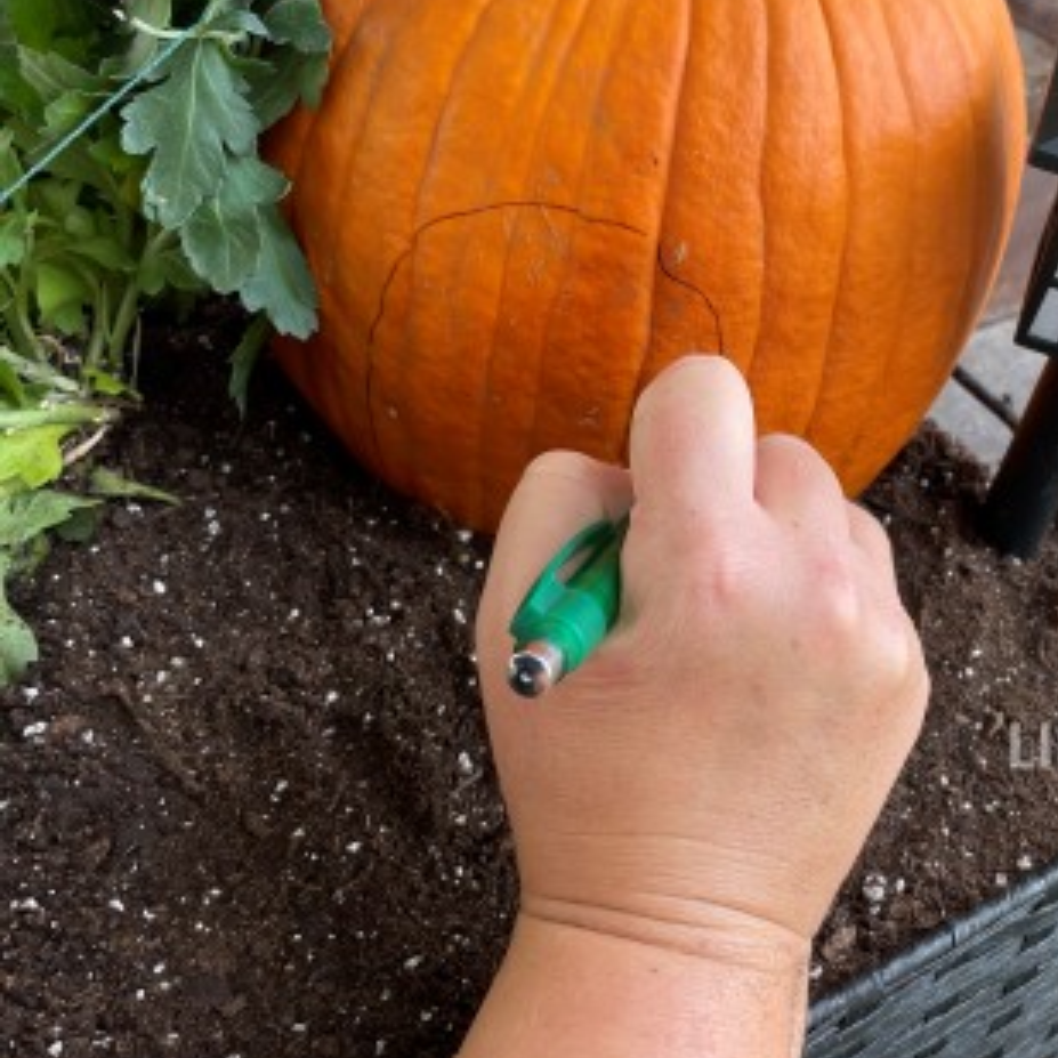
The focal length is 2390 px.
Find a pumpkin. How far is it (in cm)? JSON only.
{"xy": [635, 97], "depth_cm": 73.5}
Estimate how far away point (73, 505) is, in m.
0.769
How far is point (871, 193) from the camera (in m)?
0.761
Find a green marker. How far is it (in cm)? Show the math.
Location: (570, 607)
Endpoints: (518, 693), (624, 515)
Span in the image = sqrt((624 - 518)**2 + (693 - 515)**2) = 207 px
Actual span ~ 5.1 cm
Depth = focal length * actual span / span in the image = 2390 * 5.1 / 207 = 58.9 cm
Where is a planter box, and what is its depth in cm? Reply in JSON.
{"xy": [1035, 984], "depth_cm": 80.0}
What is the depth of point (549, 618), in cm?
57.9
